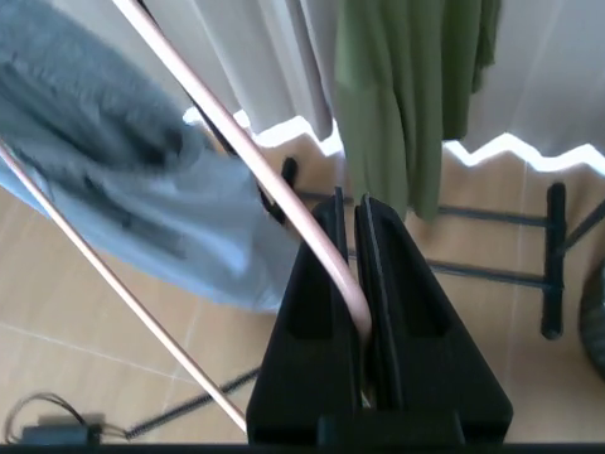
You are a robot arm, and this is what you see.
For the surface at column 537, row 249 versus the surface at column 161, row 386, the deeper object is the surface at column 161, row 386.
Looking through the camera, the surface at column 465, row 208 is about 1.048 meters away.
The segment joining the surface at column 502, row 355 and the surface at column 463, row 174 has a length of 0.462 meters.
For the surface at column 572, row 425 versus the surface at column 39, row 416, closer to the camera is the surface at column 572, row 425.
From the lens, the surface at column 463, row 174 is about 1.078 meters away.
